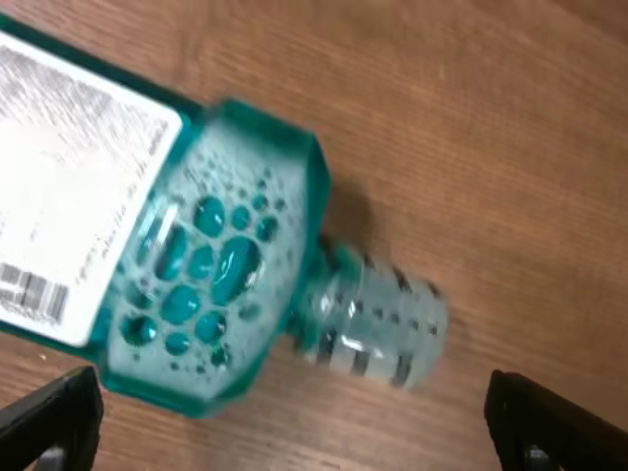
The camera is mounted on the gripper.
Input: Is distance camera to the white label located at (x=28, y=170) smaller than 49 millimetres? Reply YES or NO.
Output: NO
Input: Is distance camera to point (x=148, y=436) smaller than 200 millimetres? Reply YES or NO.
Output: YES
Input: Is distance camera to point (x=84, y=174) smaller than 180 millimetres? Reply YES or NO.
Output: YES
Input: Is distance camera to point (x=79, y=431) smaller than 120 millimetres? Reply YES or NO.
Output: YES
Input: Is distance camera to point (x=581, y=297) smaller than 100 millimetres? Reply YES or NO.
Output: NO
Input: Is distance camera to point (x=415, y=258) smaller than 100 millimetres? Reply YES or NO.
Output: NO
